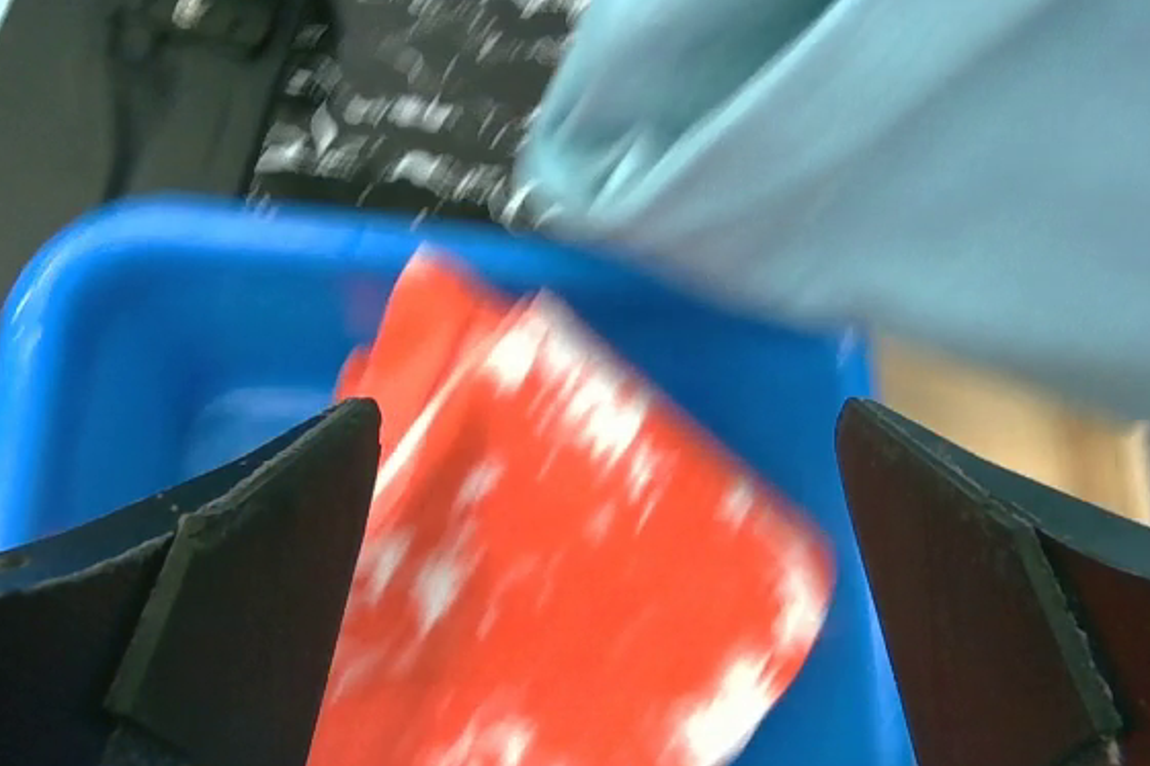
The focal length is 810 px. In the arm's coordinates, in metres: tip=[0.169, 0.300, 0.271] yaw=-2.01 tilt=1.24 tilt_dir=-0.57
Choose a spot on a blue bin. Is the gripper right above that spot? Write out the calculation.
Blue bin: at (177, 330)
Where the gripper would land: (466, 499)
Offset right in the image ≈ -0.102 m
Offset up in the image ≈ 0.065 m
Image right, in the arm's axes = (cos(yaw), sin(yaw)) = (cos(-2.01), sin(-2.01)) = (-0.425, -0.905)
Image up, in the arm's axes = (-sin(yaw), cos(yaw)) = (0.905, -0.425)
Move = offset right · image right + offset up · image up = -0.102 · (-0.425, -0.905) + 0.065 · (0.905, -0.425) = (0.102, 0.065) m
Target = tip + move = (0.169, 0.300) + (0.102, 0.065) = (0.271, 0.365) m
Length of the move = √(0.102² + 0.065²) = 0.121 m
Lined up (within 0.02 m)? 0.121 ≥ 0.02, so no
